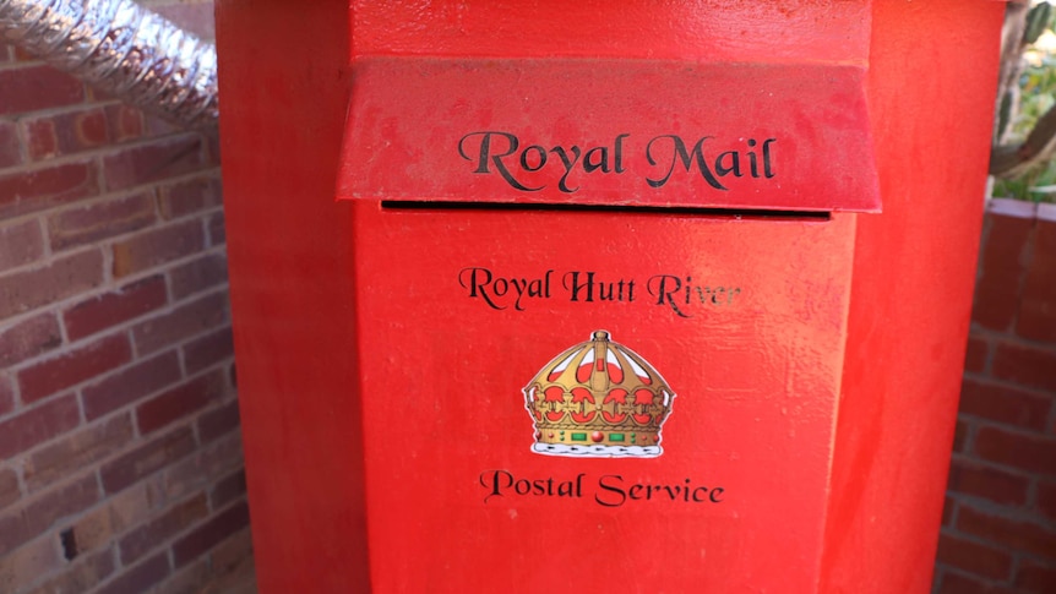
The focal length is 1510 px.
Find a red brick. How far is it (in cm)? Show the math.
Position in the image: (74, 366)
Opposite edges: (22, 388), (129, 344)
Size in the image = sqrt((129 - 22)^2 + (388 - 344)^2) = 116 px
Actual size: about 16.0 cm
Depth = focal length * actual size / size in the image = 1510 * 16.0 / 116 = 208.3 cm
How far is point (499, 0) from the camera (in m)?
1.44
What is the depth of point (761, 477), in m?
1.52
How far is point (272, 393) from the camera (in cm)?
169.4
